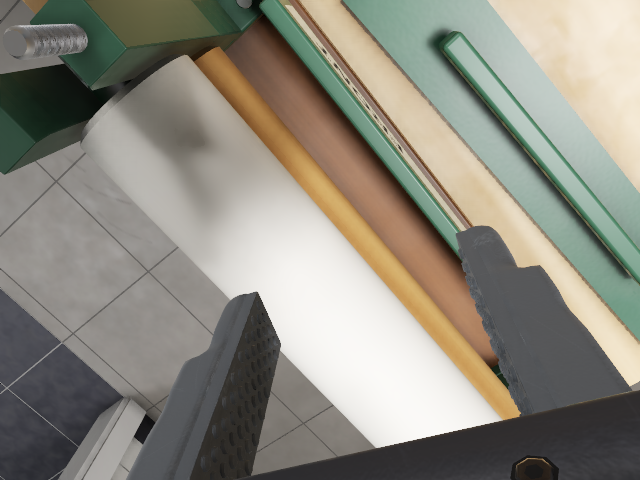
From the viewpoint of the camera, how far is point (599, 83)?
0.339 metres

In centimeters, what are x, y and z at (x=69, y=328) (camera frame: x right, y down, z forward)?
(-66.7, 23.6, 141.4)

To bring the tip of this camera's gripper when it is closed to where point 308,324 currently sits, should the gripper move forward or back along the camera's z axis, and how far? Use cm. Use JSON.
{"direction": "forward", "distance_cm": 6.0}

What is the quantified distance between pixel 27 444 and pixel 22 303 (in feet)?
1.625

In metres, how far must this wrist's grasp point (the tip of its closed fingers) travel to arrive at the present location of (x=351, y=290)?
0.064

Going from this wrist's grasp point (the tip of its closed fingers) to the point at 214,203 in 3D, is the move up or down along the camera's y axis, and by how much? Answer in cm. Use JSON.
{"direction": "up", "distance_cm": 2.9}

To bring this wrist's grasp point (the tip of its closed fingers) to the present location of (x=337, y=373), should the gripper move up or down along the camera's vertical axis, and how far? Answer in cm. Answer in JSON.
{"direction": "down", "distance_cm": 4.1}

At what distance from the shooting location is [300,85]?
334mm

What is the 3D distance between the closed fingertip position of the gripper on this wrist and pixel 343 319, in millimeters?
64

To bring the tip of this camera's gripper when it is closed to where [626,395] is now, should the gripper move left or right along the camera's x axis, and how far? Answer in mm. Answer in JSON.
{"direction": "right", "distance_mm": 22}

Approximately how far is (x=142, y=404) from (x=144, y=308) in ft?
1.038

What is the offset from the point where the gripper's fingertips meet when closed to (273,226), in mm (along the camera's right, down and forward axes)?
(-31, -20, 50)

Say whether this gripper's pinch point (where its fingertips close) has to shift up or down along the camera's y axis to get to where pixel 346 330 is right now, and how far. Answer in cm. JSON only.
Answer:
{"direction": "down", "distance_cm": 2.2}

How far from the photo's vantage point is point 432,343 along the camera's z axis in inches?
9.66

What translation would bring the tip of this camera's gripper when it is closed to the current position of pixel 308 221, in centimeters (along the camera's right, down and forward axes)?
(-1.7, -2.2, 6.0)

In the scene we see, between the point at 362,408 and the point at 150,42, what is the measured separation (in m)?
0.167

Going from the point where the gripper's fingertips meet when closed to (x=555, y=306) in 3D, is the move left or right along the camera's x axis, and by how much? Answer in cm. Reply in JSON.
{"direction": "right", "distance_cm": 3.2}

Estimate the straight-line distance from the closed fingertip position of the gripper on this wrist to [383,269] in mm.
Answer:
124

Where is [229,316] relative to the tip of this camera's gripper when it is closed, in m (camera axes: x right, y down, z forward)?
(-0.037, 0.006, -0.010)

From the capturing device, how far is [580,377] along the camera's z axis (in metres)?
0.082
